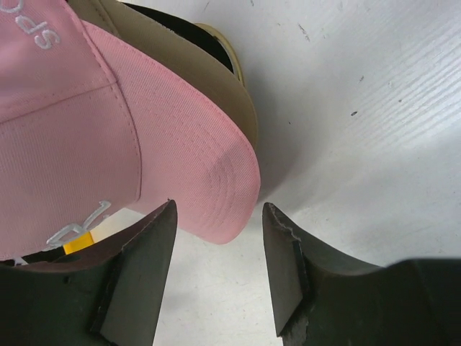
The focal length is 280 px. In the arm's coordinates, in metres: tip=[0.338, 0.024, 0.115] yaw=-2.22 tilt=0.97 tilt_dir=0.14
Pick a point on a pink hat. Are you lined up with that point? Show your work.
Pink hat: at (86, 130)
Spot straight below the gripper: (317, 175)
Offset right in the picture ≈ -0.057 m
Offset up in the picture ≈ 0.039 m
Picture right, in the arm's axes = (cos(yaw), sin(yaw)) = (cos(-2.22), sin(-2.22)) = (-0.605, -0.797)
Picture up, in the arm's axes = (-sin(yaw), cos(yaw)) = (0.797, -0.605)
Move = offset right × picture right + offset up × picture up = -0.057 × (-0.605, -0.797) + 0.039 × (0.797, -0.605) = (0.066, 0.022) m
New position = tip + move = (0.338, 0.024) + (0.066, 0.022) = (0.404, 0.046) m
Distance to move = √(0.066² + 0.022²) = 0.070 m
Lined up (within 0.02 m)? 0.070 ≥ 0.02, so no
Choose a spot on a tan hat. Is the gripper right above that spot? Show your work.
Tan hat: at (180, 50)
Spot straight below the gripper: (317, 175)
Offset right in the picture ≈ -0.047 m
Offset up in the picture ≈ 0.084 m
Picture right, in the arm's axes = (cos(yaw), sin(yaw)) = (cos(-2.22), sin(-2.22)) = (-0.605, -0.797)
Picture up, in the arm's axes = (-sin(yaw), cos(yaw)) = (0.797, -0.605)
Move = offset right × picture right + offset up × picture up = -0.047 × (-0.605, -0.797) + 0.084 × (0.797, -0.605) = (0.095, -0.013) m
New position = tip + move = (0.338, 0.024) + (0.095, -0.013) = (0.433, 0.011) m
Distance to move = √(0.095² + (-0.013)²) = 0.096 m
Lined up (within 0.02 m)? 0.096 ≥ 0.02, so no
